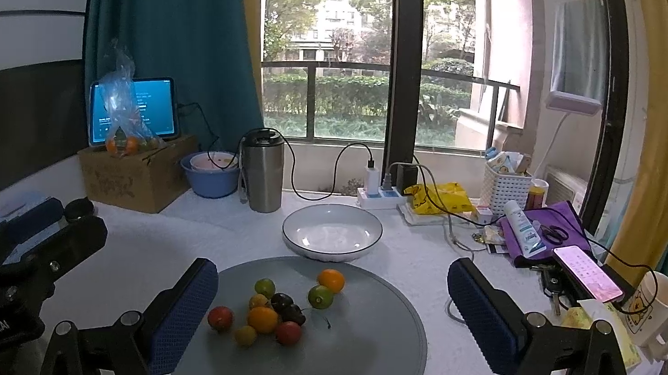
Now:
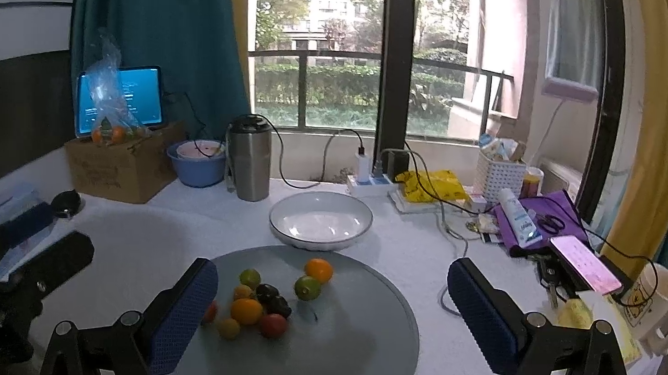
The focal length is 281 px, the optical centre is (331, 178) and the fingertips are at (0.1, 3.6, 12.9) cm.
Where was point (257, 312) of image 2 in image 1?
[273, 320]
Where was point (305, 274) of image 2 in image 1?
[318, 284]
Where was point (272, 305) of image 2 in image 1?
[287, 314]
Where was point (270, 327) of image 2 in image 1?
[285, 334]
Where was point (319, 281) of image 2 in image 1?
[332, 290]
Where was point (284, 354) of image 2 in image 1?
[297, 361]
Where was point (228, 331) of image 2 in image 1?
[245, 338]
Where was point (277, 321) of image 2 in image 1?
[292, 328]
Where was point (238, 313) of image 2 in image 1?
[255, 320]
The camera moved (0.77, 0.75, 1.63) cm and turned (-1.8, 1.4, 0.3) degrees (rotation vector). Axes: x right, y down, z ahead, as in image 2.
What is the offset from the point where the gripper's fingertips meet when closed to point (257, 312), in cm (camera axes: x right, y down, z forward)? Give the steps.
Same point in image 1: (273, 320)
Lens distortion: too large to triangulate
Depth by eye ~ 27.3 cm
Right of the camera ~ -8.1 cm
Down from the camera ~ 14.6 cm
From the fingertips = (right, down, depth) - fingertips = (-8.1, 14.6, 27.3) - (0.1, 3.6, 12.9) = (-8.2, 11.0, 14.4) cm
Would the fingertips close on that exact spot? no
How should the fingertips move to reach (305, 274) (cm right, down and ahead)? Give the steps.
Same point in image 1: (318, 284)
Lens distortion: small
Corrected for the turn = (318, 284) rotated by (1.8, -1.4, -0.3) degrees = (312, 274)
Parallax in x = 312 - 305 = 7 px, too small to triangulate
Depth by eye ~ 37.1 cm
Right of the camera ~ -3.6 cm
Down from the camera ~ 13.4 cm
From the fingertips = (right, down, depth) - fingertips = (-3.6, 13.4, 37.1) - (0.1, 3.6, 12.9) = (-3.7, 9.8, 24.2) cm
Would the fingertips close on that exact spot? no
